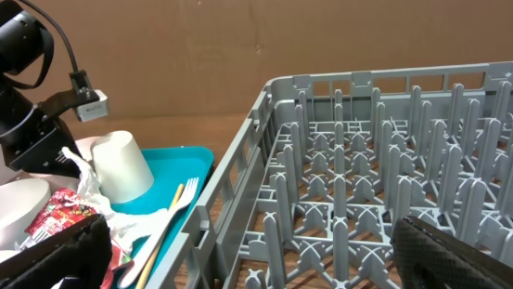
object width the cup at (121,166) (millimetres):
64
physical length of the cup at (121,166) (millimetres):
97
